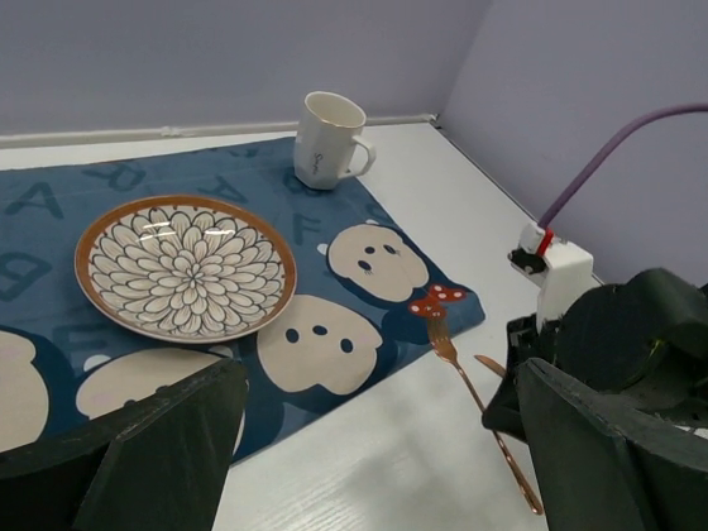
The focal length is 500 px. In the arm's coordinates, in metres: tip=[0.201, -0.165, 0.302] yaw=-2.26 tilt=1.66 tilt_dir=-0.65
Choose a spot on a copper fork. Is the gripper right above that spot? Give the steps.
Copper fork: at (438, 328)
Spot straight below the gripper: below the picture
Gap right in the picture ≈ 0.150 m
Gap up in the picture ≈ 0.298 m
Picture right, in the arm's axes = (cos(yaw), sin(yaw)) = (cos(-2.26), sin(-2.26)) = (-0.636, -0.772)
Picture up, in the arm's axes = (-sin(yaw), cos(yaw)) = (0.772, -0.636)
Move = gap right × picture right + gap up × picture up = 0.150 × (-0.636, -0.772) + 0.298 × (0.772, -0.636) = (0.135, -0.305) m
New position = tip + move = (0.201, -0.165) + (0.135, -0.305) = (0.336, -0.470) m
Distance to move = √(0.135² + (-0.305)²) = 0.334 m
Lined up (within 0.02 m)? 0.334 ≥ 0.02, so no
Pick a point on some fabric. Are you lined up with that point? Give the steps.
Fabric: at (66, 366)
Spot straight below the gripper: below the picture
Gap right in the picture ≈ -0.191 m
Gap up in the picture ≈ 0.161 m
Picture right, in the arm's axes = (cos(yaw), sin(yaw)) = (cos(-2.26), sin(-2.26)) = (-0.636, -0.772)
Picture up, in the arm's axes = (-sin(yaw), cos(yaw)) = (0.772, -0.636)
Move = gap right × picture right + gap up × picture up = -0.191 × (-0.636, -0.772) + 0.161 × (0.772, -0.636) = (0.246, 0.045) m
New position = tip + move = (0.201, -0.165) + (0.246, 0.045) = (0.447, -0.120) m
Distance to move = √(0.246² + 0.045²) = 0.250 m
Lined up (within 0.02 m)? 0.250 ≥ 0.02, so no
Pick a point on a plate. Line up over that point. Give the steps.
Plate: at (182, 268)
Spot straight below the gripper: below the picture
Gap right in the picture ≈ -0.137 m
Gap up in the picture ≈ 0.298 m
Picture right, in the arm's axes = (cos(yaw), sin(yaw)) = (cos(-2.26), sin(-2.26)) = (-0.636, -0.772)
Picture up, in the arm's axes = (-sin(yaw), cos(yaw)) = (0.772, -0.636)
Move = gap right × picture right + gap up × picture up = -0.137 × (-0.636, -0.772) + 0.298 × (0.772, -0.636) = (0.317, -0.084) m
New position = tip + move = (0.201, -0.165) + (0.317, -0.084) = (0.518, -0.249) m
Distance to move = √(0.317² + (-0.084)²) = 0.328 m
Lined up before moving (within 0.02 m)? 0.328 ≥ 0.02, so no
